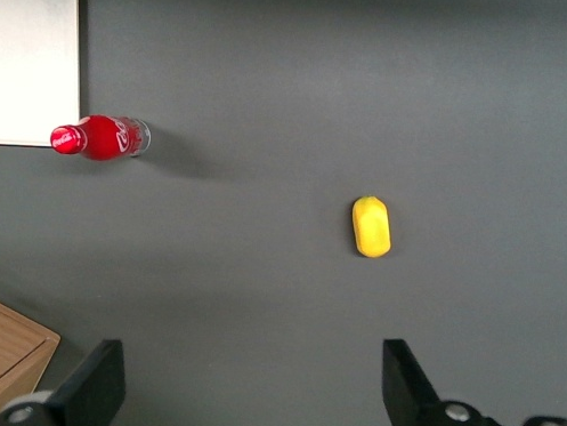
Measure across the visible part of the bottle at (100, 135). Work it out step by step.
Actual size ≈ 5.1 cm
Edge pixels: (100, 114), (100, 160)
Apparent size = 160 − 114 = 46 px
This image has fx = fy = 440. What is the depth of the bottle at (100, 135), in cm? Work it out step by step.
Depth = focal length × actual size / apparent size = 440 × 5.1 / 46 = 48.8 cm
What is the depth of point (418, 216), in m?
0.609
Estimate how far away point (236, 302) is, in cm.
63.0
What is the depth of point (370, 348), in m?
0.638
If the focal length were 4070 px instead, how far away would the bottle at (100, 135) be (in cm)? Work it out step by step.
Depth = focal length × actual size / apparent size = 4070 × 5.1 / 46 = 451.2 cm
